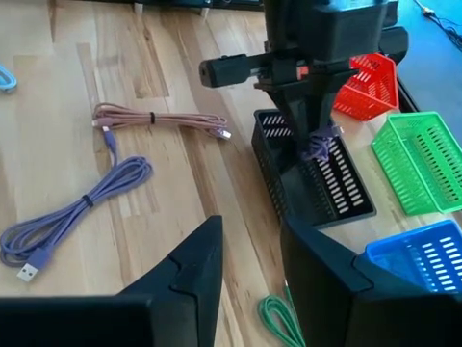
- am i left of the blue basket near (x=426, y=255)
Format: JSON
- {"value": true}
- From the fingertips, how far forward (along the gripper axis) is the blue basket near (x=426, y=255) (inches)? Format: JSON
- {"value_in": 10.0}
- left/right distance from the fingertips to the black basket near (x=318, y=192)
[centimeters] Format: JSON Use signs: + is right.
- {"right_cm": 11.2}
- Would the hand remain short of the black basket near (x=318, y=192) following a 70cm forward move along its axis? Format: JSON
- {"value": false}
